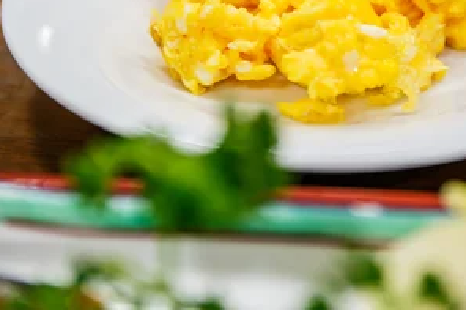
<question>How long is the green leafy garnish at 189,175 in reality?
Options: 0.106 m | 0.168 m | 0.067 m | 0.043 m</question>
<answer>0.043 m</answer>
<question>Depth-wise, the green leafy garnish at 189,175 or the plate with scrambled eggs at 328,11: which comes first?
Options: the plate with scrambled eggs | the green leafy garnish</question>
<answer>the green leafy garnish</answer>
